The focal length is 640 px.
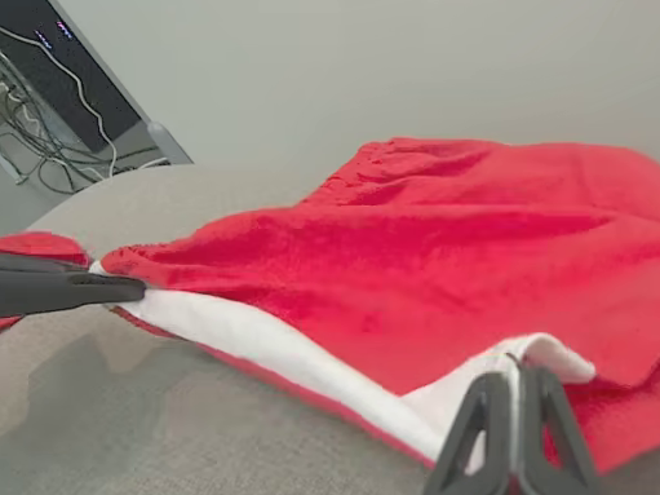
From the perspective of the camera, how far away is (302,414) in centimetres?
30.0

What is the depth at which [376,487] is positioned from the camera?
0.25 meters

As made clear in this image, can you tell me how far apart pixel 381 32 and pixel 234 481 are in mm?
518

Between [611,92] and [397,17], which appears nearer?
[611,92]

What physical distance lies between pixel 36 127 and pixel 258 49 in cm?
139.2

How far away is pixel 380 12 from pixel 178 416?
47.4 cm

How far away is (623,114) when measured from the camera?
55.0 centimetres

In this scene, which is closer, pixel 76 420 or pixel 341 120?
pixel 76 420

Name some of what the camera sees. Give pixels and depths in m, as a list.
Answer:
- rack (62, 78): 1.927 m

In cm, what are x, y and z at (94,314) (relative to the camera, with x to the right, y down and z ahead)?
(-14.4, 4.3, 45.1)

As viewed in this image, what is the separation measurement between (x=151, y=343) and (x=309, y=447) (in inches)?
5.89

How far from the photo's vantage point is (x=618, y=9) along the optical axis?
1.606ft

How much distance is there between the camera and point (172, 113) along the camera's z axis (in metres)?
1.08

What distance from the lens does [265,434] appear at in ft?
0.98

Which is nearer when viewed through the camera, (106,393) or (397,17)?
(106,393)

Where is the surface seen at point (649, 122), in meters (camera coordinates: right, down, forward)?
(0.285, -0.117, 0.539)

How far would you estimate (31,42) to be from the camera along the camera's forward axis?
1.86 m

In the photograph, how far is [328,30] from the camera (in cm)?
73.0
